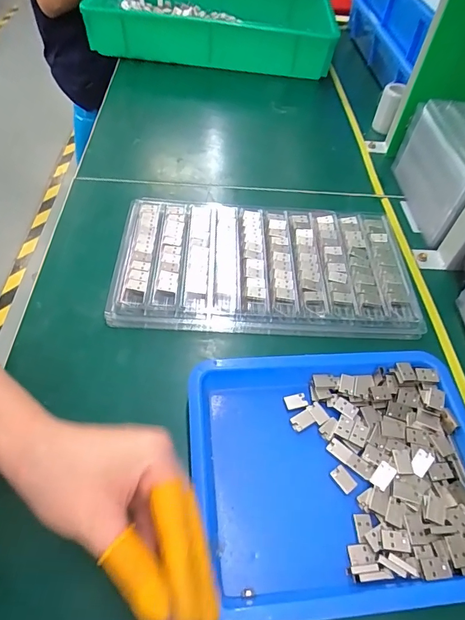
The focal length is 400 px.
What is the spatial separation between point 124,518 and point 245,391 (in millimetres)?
151

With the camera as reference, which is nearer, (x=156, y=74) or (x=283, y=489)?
(x=283, y=489)

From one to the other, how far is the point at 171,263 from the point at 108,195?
174 millimetres

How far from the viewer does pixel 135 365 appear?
354mm

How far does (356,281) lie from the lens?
16.05 inches

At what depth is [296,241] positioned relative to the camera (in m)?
0.435

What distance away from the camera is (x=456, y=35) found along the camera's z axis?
479 millimetres

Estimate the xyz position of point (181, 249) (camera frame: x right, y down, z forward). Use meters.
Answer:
(-0.052, -0.061, 0.413)

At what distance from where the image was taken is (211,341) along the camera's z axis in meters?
0.375

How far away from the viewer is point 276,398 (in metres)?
0.334

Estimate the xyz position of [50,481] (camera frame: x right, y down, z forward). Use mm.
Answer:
(-94, 89, 209)

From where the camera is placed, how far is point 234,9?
0.839 meters

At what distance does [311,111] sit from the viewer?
66.7 cm

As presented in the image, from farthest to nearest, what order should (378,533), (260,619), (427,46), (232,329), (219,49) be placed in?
(219,49), (427,46), (232,329), (378,533), (260,619)

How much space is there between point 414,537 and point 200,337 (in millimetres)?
221

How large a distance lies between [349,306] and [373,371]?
0.247 feet

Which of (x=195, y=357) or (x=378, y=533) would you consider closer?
(x=378, y=533)

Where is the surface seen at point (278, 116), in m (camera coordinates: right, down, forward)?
(0.074, -0.311, 0.650)

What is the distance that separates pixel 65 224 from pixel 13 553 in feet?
1.017

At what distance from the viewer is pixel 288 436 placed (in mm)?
316

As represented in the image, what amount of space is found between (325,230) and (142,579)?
0.364m

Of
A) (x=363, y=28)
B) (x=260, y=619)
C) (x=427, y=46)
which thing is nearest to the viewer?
(x=260, y=619)

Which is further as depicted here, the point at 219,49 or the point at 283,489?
the point at 219,49
